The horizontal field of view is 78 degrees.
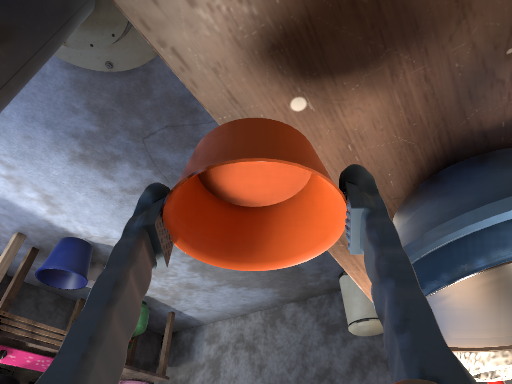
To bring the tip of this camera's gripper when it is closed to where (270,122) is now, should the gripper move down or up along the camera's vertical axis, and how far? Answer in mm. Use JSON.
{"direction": "up", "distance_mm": 39}

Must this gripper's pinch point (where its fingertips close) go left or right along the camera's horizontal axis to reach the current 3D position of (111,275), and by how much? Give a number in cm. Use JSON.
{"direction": "left", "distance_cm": 5.2}

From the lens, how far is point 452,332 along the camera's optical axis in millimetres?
404

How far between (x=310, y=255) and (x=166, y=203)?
0.286 feet

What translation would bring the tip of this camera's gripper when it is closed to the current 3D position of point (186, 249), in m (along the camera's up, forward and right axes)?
(-0.026, -0.002, -0.038)

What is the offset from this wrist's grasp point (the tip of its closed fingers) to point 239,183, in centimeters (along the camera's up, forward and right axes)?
(1.0, 1.8, -1.0)

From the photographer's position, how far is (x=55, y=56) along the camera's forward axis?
100.7 cm

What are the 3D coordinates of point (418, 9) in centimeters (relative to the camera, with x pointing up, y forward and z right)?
(12.8, 22.2, 11.4)

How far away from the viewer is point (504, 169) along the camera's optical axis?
0.282m

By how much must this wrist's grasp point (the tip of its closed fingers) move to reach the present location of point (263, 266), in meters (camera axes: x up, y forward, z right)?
(-0.040, 0.015, 0.004)

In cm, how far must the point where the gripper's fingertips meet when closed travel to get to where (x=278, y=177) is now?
2.4

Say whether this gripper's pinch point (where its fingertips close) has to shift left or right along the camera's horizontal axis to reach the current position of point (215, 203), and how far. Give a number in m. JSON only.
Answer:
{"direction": "left", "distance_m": 0.026}

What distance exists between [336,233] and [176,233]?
0.276ft

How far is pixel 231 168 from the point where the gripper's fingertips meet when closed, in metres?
0.025

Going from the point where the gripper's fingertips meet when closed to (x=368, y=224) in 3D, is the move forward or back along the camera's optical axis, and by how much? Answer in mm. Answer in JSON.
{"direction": "back", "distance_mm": 50}

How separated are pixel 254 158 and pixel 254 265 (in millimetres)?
89

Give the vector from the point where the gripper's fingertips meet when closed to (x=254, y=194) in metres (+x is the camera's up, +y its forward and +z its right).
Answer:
(0.004, 0.026, -0.001)

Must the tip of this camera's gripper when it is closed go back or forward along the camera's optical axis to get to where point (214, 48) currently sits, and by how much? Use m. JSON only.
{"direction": "forward", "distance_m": 0.064}

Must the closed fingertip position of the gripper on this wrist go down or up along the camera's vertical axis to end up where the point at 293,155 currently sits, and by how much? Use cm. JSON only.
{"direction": "up", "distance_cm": 2.1}

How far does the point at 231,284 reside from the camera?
2.314 m
